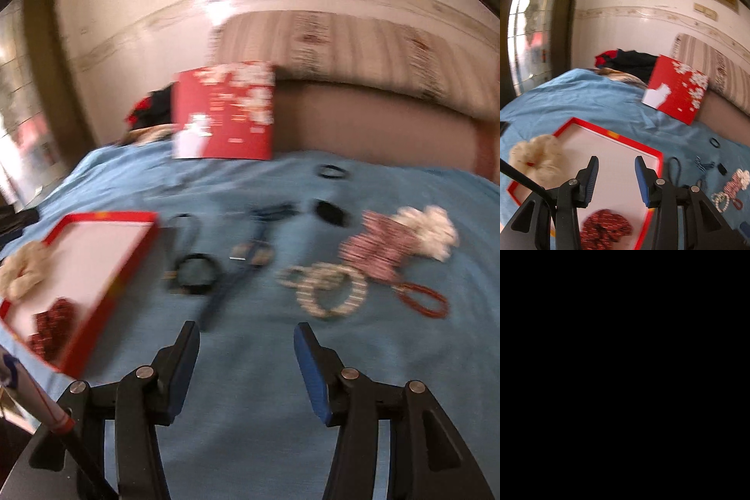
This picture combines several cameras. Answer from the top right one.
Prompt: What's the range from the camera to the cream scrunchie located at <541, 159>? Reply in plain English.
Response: The camera is 18.2 centimetres from the cream scrunchie located at <541, 159>.

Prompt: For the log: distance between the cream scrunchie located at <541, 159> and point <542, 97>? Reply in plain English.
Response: Roughly 34.3 centimetres in a straight line.

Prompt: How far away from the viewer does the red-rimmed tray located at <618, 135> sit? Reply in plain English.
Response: 29.1 centimetres or so.

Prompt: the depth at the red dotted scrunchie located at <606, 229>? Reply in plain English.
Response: The red dotted scrunchie located at <606, 229> sits about 12.4 centimetres away.

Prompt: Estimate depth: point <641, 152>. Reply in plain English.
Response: Close to 29.1 centimetres.

